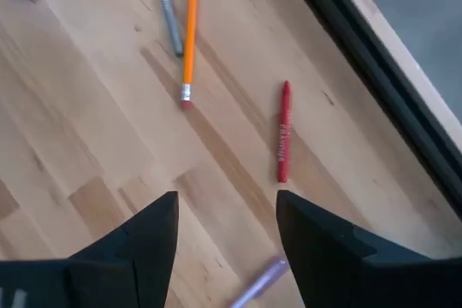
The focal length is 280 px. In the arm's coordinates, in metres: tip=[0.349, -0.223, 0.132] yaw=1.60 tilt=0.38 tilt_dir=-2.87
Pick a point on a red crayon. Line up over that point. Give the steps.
Red crayon: pixel (282, 133)
Where the gripper would land: (232, 175)
Offset right in the image ≈ 0.044 m
Offset up in the image ≈ 0.038 m
Image right, in the arm's axes = (cos(yaw), sin(yaw)) = (cos(1.60), sin(1.60)) = (-0.029, 1.000)
Image up, in the arm's axes = (-sin(yaw), cos(yaw)) = (-1.000, -0.029)
Move = offset right × image right + offset up × image up = 0.044 × (-0.029, 1.000) + 0.038 × (-1.000, -0.029) = (-0.039, 0.043) m
Goal = tip + move = (0.349, -0.223) + (-0.039, 0.043) = (0.310, -0.180) m
Length of the move = √((-0.039)² + 0.043²) = 0.058 m
Already lined up (within 0.02 m)? 0.058 ≥ 0.02, so no
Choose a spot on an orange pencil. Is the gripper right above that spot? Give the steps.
Orange pencil: pixel (188, 51)
Where the gripper would land: (232, 175)
Offset right in the image ≈ -0.037 m
Offset up in the image ≈ 0.108 m
Image right, in the arm's axes = (cos(yaw), sin(yaw)) = (cos(1.60), sin(1.60)) = (-0.029, 1.000)
Image up, in the arm's axes = (-sin(yaw), cos(yaw)) = (-1.000, -0.029)
Move = offset right × image right + offset up × image up = -0.037 × (-0.029, 1.000) + 0.108 × (-1.000, -0.029) = (-0.107, -0.040) m
Goal = tip + move = (0.349, -0.223) + (-0.107, -0.040) = (0.242, -0.263) m
Length of the move = √((-0.107)² + (-0.040)²) = 0.114 m
Lined up (within 0.02 m)? 0.114 ≥ 0.02, so no
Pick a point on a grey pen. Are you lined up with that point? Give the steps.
Grey pen: pixel (172, 31)
Where the gripper would land: (232, 175)
Offset right in the image ≈ -0.051 m
Offset up in the image ≈ 0.128 m
Image right, in the arm's axes = (cos(yaw), sin(yaw)) = (cos(1.60), sin(1.60)) = (-0.029, 1.000)
Image up, in the arm's axes = (-sin(yaw), cos(yaw)) = (-1.000, -0.029)
Move = offset right × image right + offset up × image up = -0.051 × (-0.029, 1.000) + 0.128 × (-1.000, -0.029) = (-0.127, -0.055) m
Goal = tip + move = (0.349, -0.223) + (-0.127, -0.055) = (0.222, -0.278) m
Length of the move = √((-0.127)² + (-0.055)²) = 0.138 m
Lined up (within 0.02 m)? 0.138 ≥ 0.02, so no
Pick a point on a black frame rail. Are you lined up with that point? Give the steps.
Black frame rail: pixel (392, 77)
Where the gripper would land: (232, 175)
Offset right in the image ≈ 0.130 m
Offset up in the image ≈ 0.081 m
Image right, in the arm's axes = (cos(yaw), sin(yaw)) = (cos(1.60), sin(1.60)) = (-0.029, 1.000)
Image up, in the arm's axes = (-sin(yaw), cos(yaw)) = (-1.000, -0.029)
Move = offset right × image right + offset up × image up = 0.130 × (-0.029, 1.000) + 0.081 × (-1.000, -0.029) = (-0.085, 0.128) m
Goal = tip + move = (0.349, -0.223) + (-0.085, 0.128) = (0.264, -0.095) m
Length of the move = √((-0.085)² + 0.128²) = 0.154 m
Lined up (within 0.02 m)? 0.154 ≥ 0.02, so no
